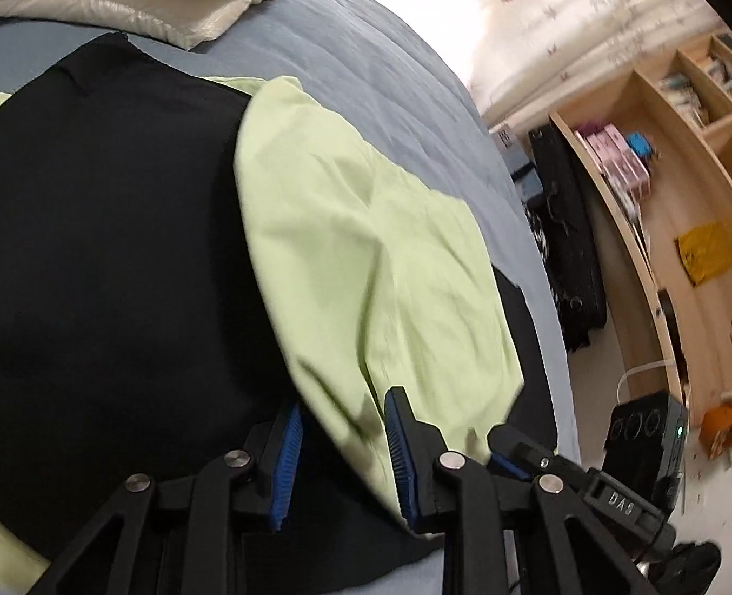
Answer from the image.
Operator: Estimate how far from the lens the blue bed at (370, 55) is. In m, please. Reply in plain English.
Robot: In camera coordinates, the blue bed at (370, 55) has a depth of 0.429 meters.
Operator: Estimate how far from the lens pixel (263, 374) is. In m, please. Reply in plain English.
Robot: In camera coordinates, pixel (263, 374) has a depth of 0.129 meters.
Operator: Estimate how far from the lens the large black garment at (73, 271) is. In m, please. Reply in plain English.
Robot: In camera coordinates, the large black garment at (73, 271) has a depth of 0.084 meters.
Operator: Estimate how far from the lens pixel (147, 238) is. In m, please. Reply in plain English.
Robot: In camera coordinates, pixel (147, 238) has a depth of 0.110 meters.
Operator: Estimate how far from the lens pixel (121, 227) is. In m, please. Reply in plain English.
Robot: In camera coordinates, pixel (121, 227) has a depth of 0.103 meters.
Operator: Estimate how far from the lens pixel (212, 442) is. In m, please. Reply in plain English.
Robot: In camera coordinates, pixel (212, 442) has a depth of 0.104 meters.
